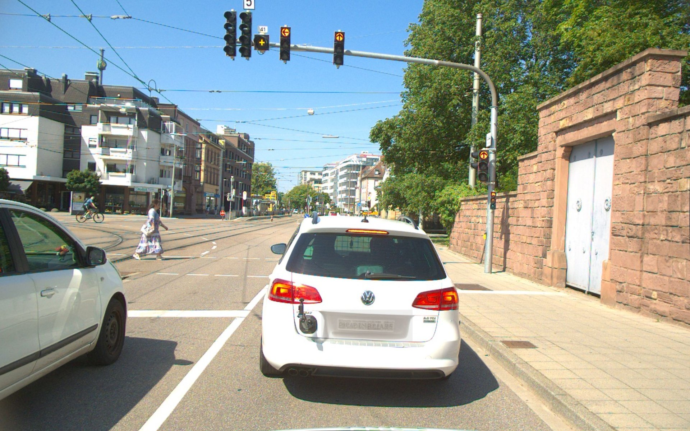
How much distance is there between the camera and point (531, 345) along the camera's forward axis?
6.39m

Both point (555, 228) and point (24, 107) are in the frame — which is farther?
point (24, 107)

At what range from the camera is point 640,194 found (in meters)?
9.05

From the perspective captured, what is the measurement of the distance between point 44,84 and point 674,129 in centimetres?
7616

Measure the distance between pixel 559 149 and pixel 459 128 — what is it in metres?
15.7

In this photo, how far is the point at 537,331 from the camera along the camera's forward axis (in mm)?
7143

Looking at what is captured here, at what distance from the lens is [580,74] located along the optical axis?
16.4m

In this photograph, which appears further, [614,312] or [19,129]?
[19,129]

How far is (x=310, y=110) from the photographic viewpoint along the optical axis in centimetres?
4281

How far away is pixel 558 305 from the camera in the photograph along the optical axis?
9434 millimetres

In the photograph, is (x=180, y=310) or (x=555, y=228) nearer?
(x=180, y=310)

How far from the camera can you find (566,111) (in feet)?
39.9

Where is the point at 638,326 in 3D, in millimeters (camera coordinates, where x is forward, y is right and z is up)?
(7609, 3778, -1430)

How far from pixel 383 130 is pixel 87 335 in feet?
81.2

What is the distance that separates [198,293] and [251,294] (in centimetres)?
91

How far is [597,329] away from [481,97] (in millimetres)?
22625

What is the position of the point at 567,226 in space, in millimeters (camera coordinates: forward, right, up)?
(12472, 4671, -299)

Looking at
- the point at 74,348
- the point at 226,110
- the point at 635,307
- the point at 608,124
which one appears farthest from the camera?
the point at 226,110

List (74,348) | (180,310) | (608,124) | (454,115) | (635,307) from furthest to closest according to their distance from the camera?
(454,115), (608,124), (635,307), (180,310), (74,348)

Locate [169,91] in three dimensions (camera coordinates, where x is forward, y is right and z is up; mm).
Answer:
(21056, -6583, 4179)

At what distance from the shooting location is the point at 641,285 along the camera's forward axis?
351 inches

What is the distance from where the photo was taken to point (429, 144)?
2705 centimetres

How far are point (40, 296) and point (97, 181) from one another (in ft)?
221
